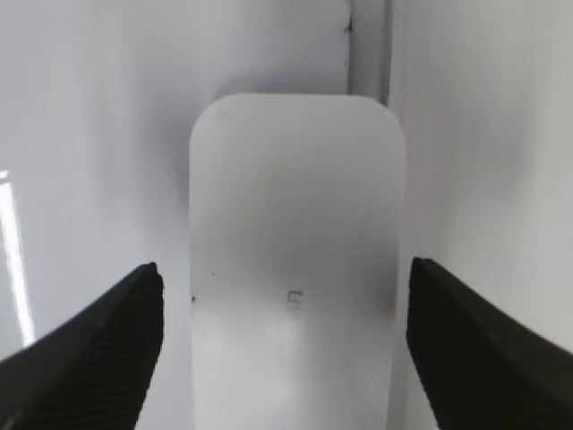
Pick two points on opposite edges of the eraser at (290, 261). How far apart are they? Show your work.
Physical span ≈ 6.2 cm
Endpoints: (191, 261), (397, 261)
Span in pixels = 397 − 191 = 206 px
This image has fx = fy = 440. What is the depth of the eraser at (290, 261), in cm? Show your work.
Distance from the camera = focal length × physical span / span in pixels = 440 × 6.2 / 206 = 13.2 cm
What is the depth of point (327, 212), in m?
0.127
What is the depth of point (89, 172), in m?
0.161
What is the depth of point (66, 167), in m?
0.160
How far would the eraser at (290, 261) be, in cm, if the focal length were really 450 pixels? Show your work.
Distance from the camera = focal length × physical span / span in pixels = 450 × 6.2 / 206 = 13.5 cm
